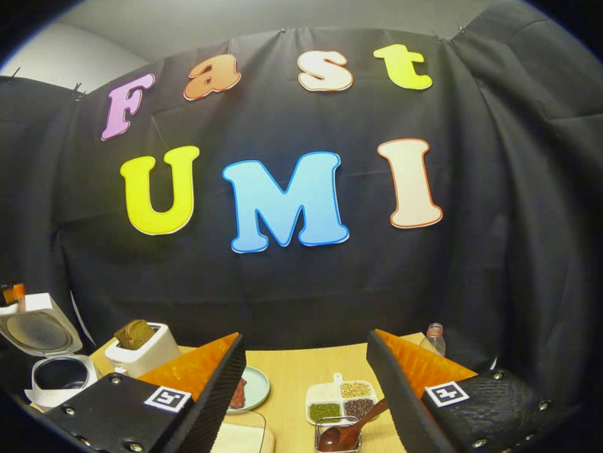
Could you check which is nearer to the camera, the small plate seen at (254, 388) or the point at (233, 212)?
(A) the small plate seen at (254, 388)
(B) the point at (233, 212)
A
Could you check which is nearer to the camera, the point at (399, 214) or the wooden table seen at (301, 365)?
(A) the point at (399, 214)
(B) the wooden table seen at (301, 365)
B
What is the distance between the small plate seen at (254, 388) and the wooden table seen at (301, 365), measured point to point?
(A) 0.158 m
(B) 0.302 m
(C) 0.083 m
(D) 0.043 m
A
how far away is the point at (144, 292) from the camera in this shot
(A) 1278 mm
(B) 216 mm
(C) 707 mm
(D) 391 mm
C
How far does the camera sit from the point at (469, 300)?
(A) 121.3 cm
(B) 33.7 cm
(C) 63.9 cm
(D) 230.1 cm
C
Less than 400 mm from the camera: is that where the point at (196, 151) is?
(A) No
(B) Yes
A
